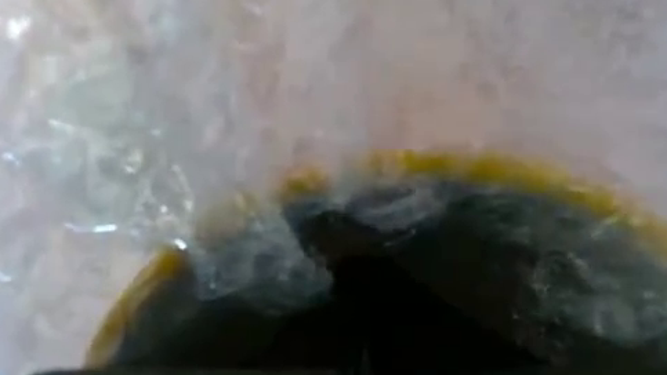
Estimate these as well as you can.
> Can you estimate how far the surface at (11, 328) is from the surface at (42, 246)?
1.3 inches.
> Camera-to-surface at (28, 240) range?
5.7 inches.
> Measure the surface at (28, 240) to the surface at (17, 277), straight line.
0.6 inches.
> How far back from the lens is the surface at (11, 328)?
5.9 inches.
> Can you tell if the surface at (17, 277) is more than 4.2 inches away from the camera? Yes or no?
Yes.
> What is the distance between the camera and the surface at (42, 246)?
5.7 inches.
